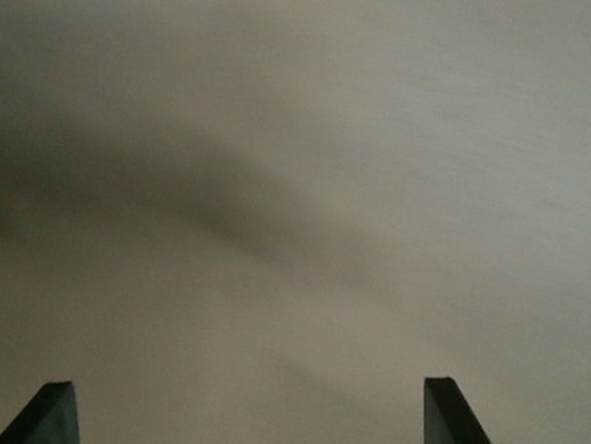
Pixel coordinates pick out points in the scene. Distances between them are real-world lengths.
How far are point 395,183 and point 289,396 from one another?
0.106 meters

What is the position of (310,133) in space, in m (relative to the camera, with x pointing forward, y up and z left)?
(0.241, 0.037, -0.006)

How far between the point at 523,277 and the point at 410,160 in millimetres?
70

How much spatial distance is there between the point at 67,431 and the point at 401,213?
0.500 ft

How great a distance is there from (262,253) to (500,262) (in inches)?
3.99

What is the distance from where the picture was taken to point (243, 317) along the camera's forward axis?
0.852ft

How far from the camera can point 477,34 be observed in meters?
0.230

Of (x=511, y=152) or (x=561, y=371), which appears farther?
(x=561, y=371)

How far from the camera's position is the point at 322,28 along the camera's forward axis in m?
0.231

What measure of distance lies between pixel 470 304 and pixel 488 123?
78 millimetres

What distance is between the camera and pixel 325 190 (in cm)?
24.6

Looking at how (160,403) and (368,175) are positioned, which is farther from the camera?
(160,403)

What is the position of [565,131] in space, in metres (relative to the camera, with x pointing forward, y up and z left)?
(0.239, 0.037, -0.111)

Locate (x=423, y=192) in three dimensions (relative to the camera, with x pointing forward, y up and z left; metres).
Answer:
(0.246, 0.013, -0.053)

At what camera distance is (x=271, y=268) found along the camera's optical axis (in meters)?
0.254

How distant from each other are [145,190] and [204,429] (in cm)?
11.2

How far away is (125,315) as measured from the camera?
26.1 centimetres

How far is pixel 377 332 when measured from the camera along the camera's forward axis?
26.0cm

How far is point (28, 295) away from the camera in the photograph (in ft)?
0.850

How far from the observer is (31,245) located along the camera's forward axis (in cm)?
25.4

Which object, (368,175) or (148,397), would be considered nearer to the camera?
(368,175)
